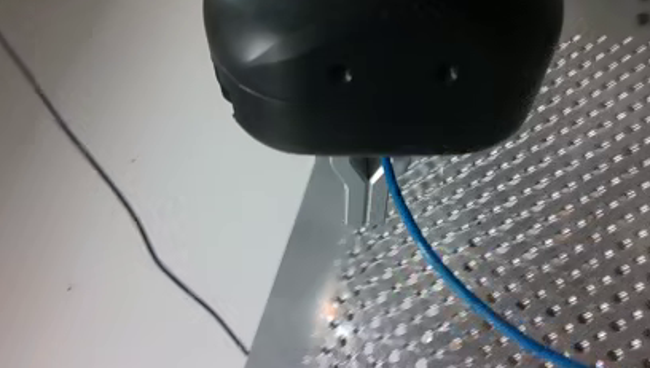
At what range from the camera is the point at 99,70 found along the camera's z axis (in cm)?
64.4

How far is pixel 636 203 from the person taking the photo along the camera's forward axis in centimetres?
35.5

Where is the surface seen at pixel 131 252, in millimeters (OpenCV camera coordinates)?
(-191, 68, 478)

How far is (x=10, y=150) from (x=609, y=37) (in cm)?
68.8

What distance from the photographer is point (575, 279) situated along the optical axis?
34.2cm

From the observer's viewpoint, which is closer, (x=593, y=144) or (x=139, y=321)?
(x=593, y=144)

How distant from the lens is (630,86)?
1.310ft

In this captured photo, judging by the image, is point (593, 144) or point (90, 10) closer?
point (593, 144)

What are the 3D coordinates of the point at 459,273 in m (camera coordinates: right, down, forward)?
(0.103, 0.068, 0.367)

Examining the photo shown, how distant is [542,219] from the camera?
1.208ft

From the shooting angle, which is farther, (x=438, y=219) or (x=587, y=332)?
(x=438, y=219)

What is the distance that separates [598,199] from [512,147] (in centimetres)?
7.6

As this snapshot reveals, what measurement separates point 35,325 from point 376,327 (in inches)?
13.42

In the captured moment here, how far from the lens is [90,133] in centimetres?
59.0

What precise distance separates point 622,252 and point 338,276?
20.7 centimetres

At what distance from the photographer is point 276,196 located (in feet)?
1.470

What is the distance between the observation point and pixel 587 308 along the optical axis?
13.05 inches

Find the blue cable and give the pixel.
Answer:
(448,271)
